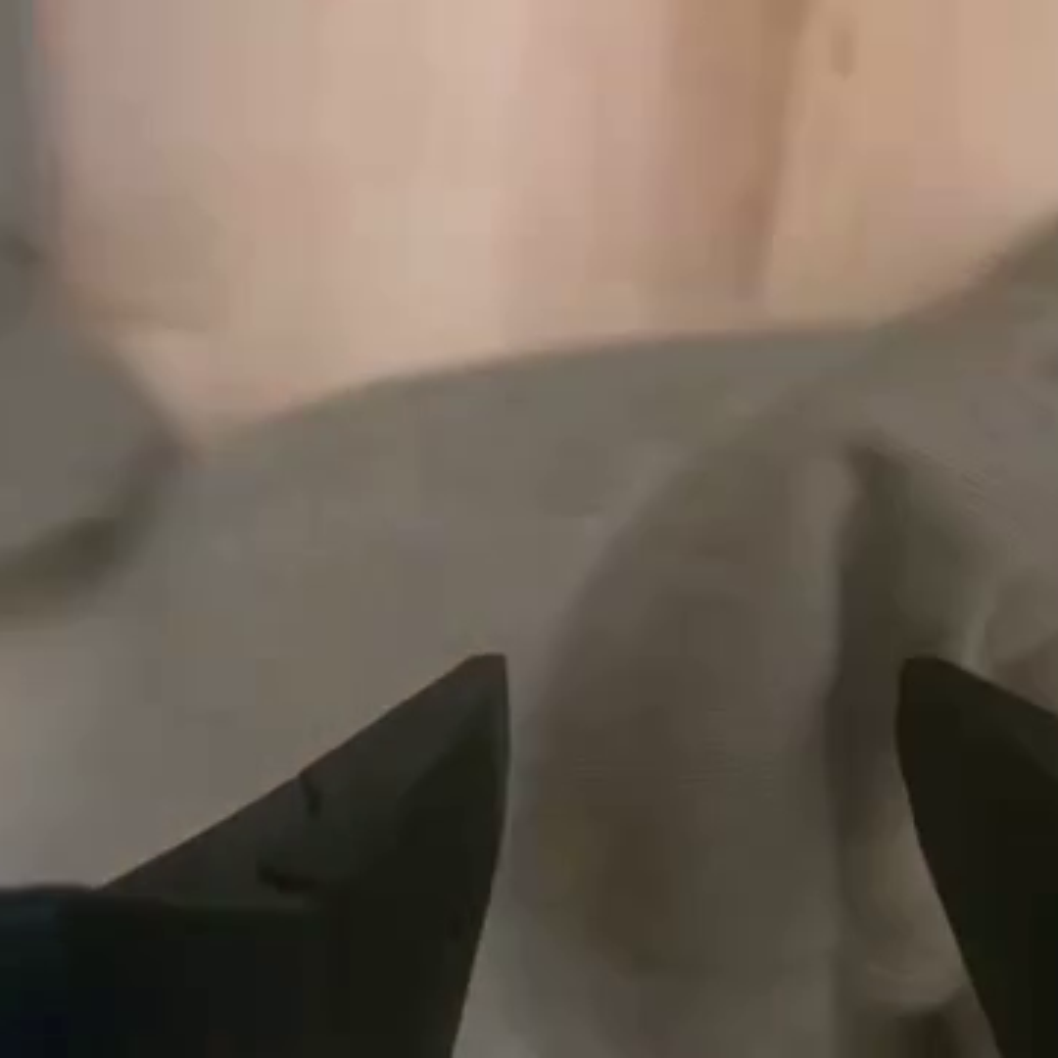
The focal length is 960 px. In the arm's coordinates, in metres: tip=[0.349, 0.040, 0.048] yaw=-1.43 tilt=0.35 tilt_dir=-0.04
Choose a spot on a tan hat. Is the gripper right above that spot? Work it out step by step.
Tan hat: at (868, 589)
Going straight down, the gripper lands at: (681, 650)
Gap right in the image ≈ 0.025 m
Gap up in the image ≈ 0.011 m
Image right, in the arm's axes = (cos(yaw), sin(yaw)) = (cos(-1.43), sin(-1.43)) = (0.140, -0.990)
Image up, in the arm's axes = (-sin(yaw), cos(yaw)) = (0.990, 0.140)
Move = gap right × image right + gap up × image up = 0.025 × (0.140, -0.990) + 0.011 × (0.990, 0.140) = (0.014, -0.023) m
New position = tip + move = (0.349, 0.040) + (0.014, -0.023) = (0.363, 0.017) m
Distance to move = √(0.014² + (-0.023)²) = 0.027 m
Lined up (within 0.02 m)? 0.027 ≥ 0.02, so no
